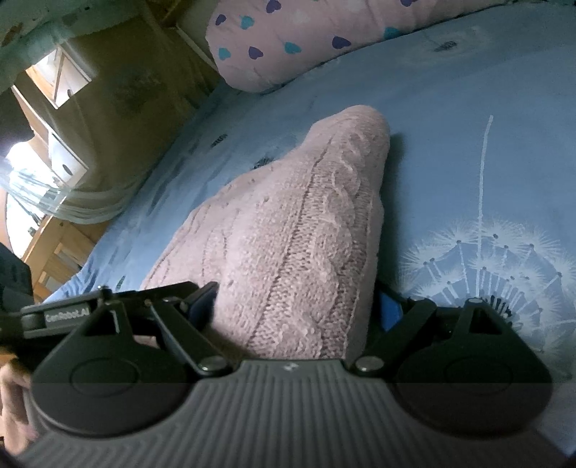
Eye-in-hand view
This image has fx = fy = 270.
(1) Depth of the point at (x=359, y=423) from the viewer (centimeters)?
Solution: I'd say 3.8cm.
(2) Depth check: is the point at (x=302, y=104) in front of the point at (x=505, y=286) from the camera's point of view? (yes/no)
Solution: no
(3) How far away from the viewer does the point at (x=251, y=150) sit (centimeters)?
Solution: Close to 46.2cm.
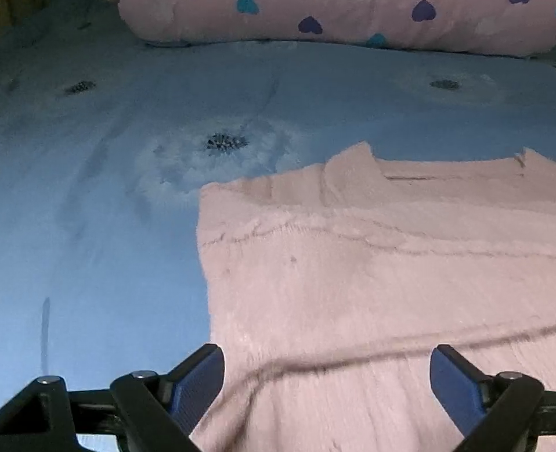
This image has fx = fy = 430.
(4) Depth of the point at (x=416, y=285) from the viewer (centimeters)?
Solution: I'd say 25.6cm.
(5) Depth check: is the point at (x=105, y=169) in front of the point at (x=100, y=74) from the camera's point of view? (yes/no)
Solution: yes
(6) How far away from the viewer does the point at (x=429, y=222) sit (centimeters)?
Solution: Close to 30.0cm.
